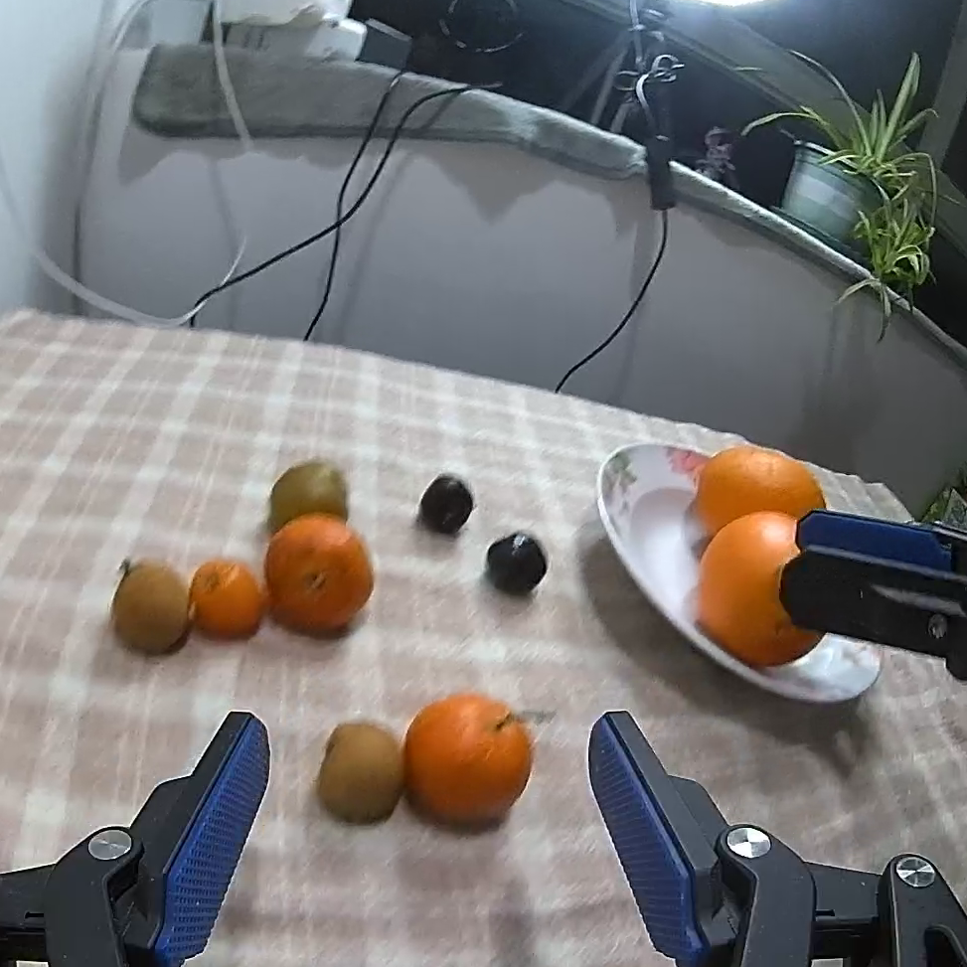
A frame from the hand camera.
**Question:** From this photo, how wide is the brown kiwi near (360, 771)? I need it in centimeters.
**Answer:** about 2.4cm

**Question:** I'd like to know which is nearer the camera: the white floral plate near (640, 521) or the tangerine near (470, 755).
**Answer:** the tangerine

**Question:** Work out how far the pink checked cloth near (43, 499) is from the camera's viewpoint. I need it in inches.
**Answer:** about 8.7in

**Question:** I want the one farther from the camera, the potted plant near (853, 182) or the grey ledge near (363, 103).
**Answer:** the potted plant

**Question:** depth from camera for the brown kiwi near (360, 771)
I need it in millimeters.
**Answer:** about 158mm

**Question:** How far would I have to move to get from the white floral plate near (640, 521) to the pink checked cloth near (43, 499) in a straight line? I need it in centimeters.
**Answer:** about 28.1cm

